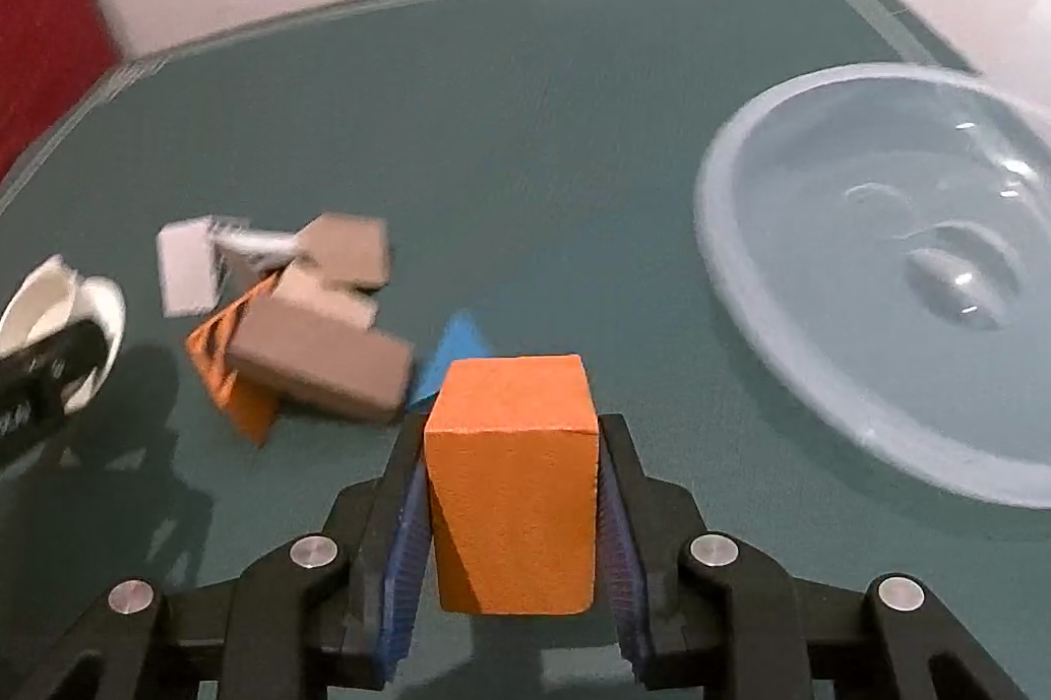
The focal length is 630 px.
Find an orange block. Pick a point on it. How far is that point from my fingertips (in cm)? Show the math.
Where the fingertips would meet: pixel (525, 441), depth ≈ 12.9 cm
Orange block: pixel (512, 500), depth ≈ 9.9 cm
Forward = object depth - fingertip depth = 9.9 - 12.9 = -3.0 cm
Right of the fingertips ≈ -0.2 cm
Down from the fingertips ≈ 0.2 cm
Total distance = sqrt(forward^2 + right^2 + down^2) = sqrt((-3.0)^2 + (-0.2)^2 + 0.2^2) = 3.0 cm
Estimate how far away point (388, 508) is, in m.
0.09
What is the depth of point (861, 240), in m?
0.23
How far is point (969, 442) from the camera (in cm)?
15.9
